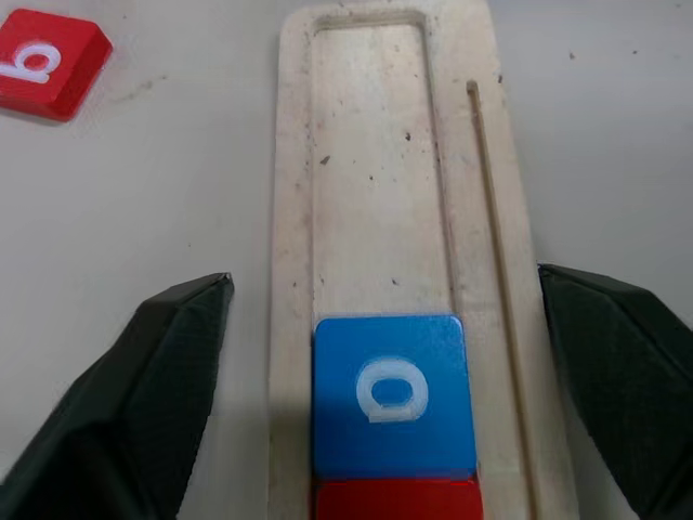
depth at pixel (400,218) (inches) = 4
camera-to-pixel (269,351) distance (inches) = 4
pixel (493,191) depth estimate (inches) = 4
sensor-to-pixel (474,161) distance (inches) = 4
